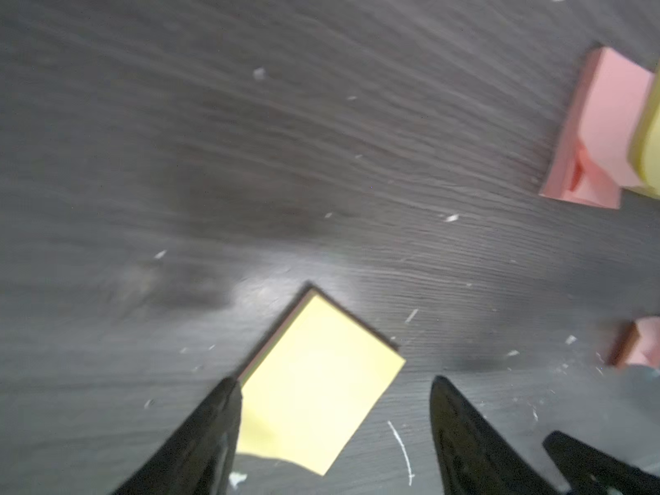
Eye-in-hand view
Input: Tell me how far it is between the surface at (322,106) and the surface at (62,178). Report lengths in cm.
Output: 9.0 cm.
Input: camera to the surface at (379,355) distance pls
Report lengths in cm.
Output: 15.3 cm.
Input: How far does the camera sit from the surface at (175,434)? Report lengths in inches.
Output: 2.8 in.
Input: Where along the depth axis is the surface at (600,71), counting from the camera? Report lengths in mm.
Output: 146 mm.
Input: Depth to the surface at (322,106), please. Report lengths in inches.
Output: 4.2 in.
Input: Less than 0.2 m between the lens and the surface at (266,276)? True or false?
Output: True.
